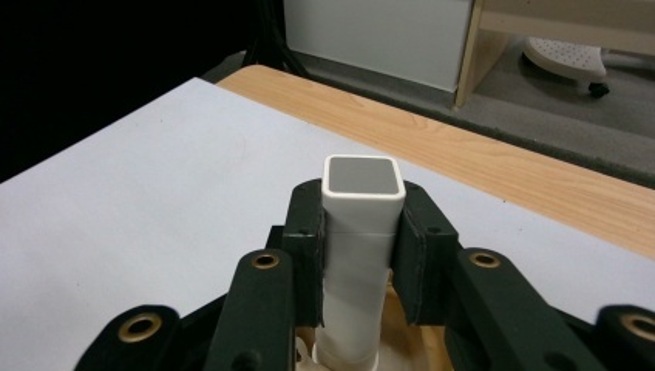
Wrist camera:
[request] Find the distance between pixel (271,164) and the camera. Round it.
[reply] 32 cm
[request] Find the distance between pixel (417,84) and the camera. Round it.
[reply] 140 cm
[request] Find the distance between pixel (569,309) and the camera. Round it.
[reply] 20 cm
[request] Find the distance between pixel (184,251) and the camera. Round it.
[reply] 26 cm
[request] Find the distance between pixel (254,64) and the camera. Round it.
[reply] 135 cm
